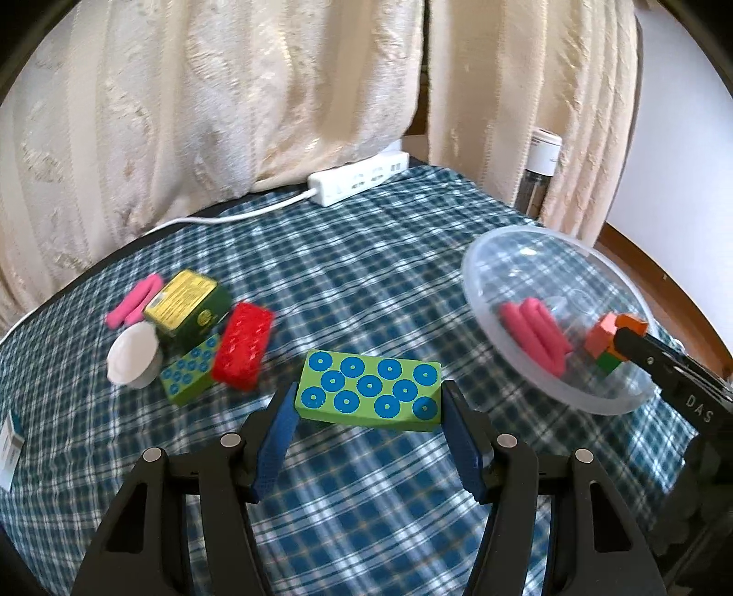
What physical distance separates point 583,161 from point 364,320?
1151 millimetres

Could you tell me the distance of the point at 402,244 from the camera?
30.1 centimetres

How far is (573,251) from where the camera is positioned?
0.28 metres

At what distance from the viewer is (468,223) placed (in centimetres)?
33.6

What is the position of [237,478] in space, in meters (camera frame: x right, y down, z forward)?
(-0.035, 0.046, 0.061)

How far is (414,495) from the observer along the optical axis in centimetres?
13.7

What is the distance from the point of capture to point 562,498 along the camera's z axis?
0.05 meters

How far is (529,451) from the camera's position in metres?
0.07

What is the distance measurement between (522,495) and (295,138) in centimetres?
47.7

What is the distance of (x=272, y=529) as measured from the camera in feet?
0.39

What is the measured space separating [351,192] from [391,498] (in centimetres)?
37.6

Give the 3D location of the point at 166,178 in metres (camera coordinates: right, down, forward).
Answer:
(-0.284, -0.186, 0.290)

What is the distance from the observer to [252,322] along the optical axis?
0.20m

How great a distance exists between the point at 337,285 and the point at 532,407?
0.637 ft

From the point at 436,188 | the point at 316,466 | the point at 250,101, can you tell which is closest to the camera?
the point at 316,466

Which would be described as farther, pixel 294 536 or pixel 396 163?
pixel 396 163

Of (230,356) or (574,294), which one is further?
(574,294)

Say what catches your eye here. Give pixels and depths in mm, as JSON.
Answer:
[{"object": "white cup", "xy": [133, 360], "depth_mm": 174}, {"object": "bowl", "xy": [504, 257], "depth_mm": 284}, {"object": "orange brick", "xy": [609, 330], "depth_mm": 173}, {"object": "power strip", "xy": [358, 181], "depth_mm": 383}, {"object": "red brick", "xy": [243, 351], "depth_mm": 179}]
